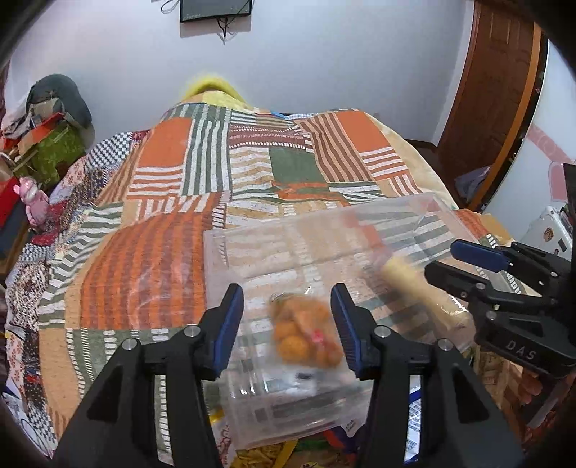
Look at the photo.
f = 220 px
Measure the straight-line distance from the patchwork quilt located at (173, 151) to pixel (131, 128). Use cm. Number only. 112.6
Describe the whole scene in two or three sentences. A clear plastic bin sits on a bed covered with a striped, patterned bedspread, and a few blurry items can be seen in the bin, including something orange-brown and something pale and long. Colourful items lie in front of the bin, and black gripper parts show at the bottom and right of the view. Behind the bed are a pale wall and a brown wooden door frame or panel.
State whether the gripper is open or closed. The gripper at the bottom of the view is open.
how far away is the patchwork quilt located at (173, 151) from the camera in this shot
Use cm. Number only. 44.3
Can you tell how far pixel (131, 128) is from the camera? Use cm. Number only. 108.1
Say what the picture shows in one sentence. The picture shows a see-through plastic container on a bed with a multicoloured striped cover, seen from behind black gripper fingers.
